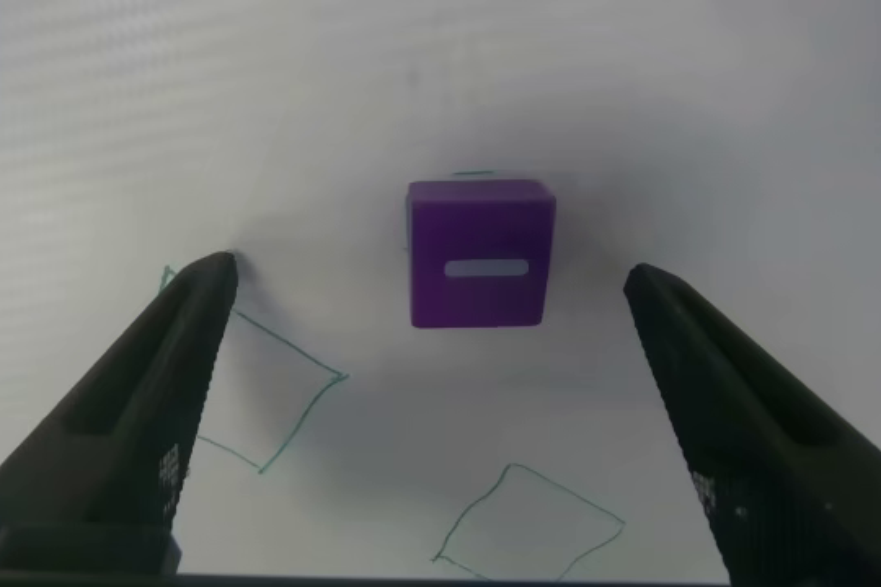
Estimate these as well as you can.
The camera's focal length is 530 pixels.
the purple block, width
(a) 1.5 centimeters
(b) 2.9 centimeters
b
